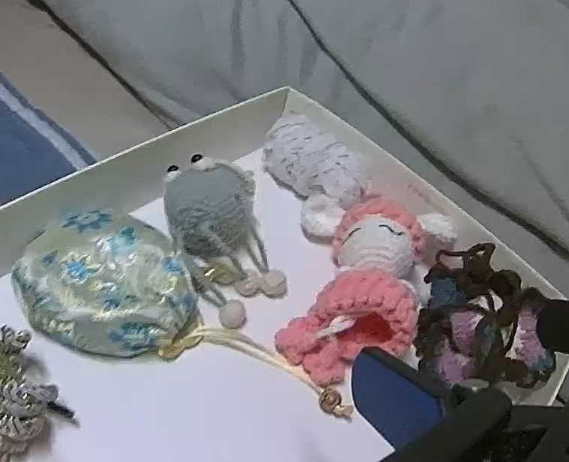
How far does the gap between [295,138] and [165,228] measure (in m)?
0.11

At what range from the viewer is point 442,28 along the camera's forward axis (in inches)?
15.28

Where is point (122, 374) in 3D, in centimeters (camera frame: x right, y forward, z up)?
(-8.2, 27.5, -7.5)

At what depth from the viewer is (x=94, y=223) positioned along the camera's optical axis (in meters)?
0.30

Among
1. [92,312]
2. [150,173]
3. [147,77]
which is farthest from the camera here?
[147,77]

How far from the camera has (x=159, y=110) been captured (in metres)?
0.46

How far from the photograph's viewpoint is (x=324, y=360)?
29.5 cm

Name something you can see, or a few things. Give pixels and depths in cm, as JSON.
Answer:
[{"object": "white knitted toy", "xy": [311, 157], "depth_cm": 37.6}, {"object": "pale floral drawstring pouch", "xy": [104, 293], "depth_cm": 27.4}, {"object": "grey crocheted frog", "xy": [210, 202], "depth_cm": 31.7}, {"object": "shallow white cardboard box", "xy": [93, 174], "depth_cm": 30.8}, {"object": "brown-purple crocheted butterfly", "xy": [481, 323], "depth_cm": 29.8}, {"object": "pink crocheted doll", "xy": [364, 274], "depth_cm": 29.5}]

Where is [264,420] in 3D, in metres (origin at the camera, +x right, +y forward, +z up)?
(-0.008, 0.280, -0.098)

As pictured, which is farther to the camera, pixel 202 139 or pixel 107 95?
pixel 107 95

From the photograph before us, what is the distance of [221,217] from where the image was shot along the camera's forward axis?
31.8 cm

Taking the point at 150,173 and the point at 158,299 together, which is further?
the point at 150,173

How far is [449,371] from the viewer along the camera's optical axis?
0.30 m

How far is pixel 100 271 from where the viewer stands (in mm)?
281

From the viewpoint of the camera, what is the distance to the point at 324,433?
0.925 ft

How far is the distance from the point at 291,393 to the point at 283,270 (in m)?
0.09

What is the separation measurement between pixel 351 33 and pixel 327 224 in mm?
151

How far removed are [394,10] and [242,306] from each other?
0.25 m
